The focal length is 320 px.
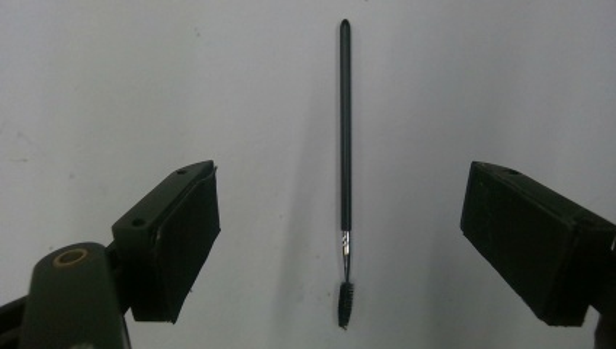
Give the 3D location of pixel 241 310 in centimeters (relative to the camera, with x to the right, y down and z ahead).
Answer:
(-3.9, 8.1, 18.7)

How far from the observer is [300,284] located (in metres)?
0.184

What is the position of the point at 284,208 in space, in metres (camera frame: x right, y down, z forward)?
(-0.014, 0.019, 0.182)

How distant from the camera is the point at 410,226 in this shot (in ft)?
0.585

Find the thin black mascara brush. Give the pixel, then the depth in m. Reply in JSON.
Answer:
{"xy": [345, 144], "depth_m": 0.176}

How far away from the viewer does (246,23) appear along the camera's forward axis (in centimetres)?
17.7

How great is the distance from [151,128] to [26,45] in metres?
0.089

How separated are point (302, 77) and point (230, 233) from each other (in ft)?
0.324

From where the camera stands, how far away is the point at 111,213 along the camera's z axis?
188 millimetres

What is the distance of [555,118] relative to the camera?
17.0cm

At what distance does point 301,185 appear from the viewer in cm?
18.1

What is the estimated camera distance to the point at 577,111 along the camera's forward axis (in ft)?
0.556

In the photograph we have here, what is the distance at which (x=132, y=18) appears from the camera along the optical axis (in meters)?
0.180

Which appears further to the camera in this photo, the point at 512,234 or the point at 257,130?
the point at 257,130

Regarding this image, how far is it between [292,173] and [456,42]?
0.115m

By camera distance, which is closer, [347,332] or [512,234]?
[512,234]

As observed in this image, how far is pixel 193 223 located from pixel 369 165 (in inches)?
4.57

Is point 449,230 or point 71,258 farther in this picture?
point 449,230
